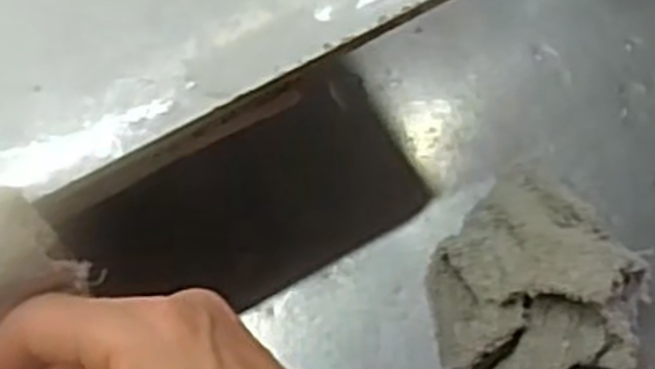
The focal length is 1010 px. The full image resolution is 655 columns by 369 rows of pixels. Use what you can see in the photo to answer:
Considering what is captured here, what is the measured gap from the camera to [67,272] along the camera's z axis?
29.0 cm

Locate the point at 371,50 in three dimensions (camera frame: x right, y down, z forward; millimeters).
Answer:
(20, -62, 469)

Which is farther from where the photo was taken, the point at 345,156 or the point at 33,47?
the point at 345,156

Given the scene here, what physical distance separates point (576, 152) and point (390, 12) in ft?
0.486

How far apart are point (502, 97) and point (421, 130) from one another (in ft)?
0.130

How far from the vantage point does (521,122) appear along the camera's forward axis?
0.458 m

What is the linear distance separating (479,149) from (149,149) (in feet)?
0.593

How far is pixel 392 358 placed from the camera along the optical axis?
42.1 cm

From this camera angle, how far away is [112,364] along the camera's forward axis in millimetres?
264

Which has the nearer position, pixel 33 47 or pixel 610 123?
pixel 33 47

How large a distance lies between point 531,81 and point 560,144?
33mm

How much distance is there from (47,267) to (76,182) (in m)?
0.044

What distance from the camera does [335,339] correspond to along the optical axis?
42.3 cm

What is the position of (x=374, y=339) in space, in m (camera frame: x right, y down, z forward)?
(0.020, 0.065, 0.423)

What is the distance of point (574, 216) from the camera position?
408mm

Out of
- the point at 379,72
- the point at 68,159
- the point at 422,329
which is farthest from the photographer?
the point at 379,72

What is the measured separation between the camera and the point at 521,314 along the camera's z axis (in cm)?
40.6

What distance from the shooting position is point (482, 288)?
16.51 inches

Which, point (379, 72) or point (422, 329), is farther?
point (379, 72)

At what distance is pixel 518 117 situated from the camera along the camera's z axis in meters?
0.459

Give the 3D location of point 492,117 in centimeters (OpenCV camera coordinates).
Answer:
(7.5, -3.0, 45.9)

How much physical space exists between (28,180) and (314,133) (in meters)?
0.171

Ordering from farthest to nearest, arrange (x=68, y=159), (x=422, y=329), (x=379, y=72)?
(x=379, y=72) > (x=422, y=329) > (x=68, y=159)
